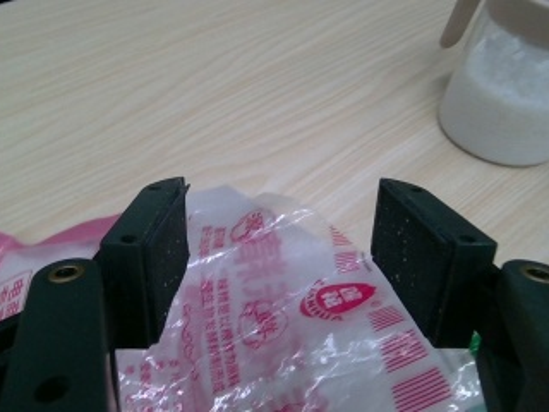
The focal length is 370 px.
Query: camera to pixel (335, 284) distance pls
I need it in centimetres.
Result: It's 15.2 centimetres away.
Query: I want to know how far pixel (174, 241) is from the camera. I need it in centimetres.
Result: It's 9.0 centimetres away.
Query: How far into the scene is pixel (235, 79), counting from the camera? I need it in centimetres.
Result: Depth: 29.1 centimetres.
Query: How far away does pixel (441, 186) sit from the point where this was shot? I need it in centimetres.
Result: Pixel (441, 186) sits about 22.8 centimetres away.
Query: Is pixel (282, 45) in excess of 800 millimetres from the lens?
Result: No.
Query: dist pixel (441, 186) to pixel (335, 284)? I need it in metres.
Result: Close to 0.116 metres.
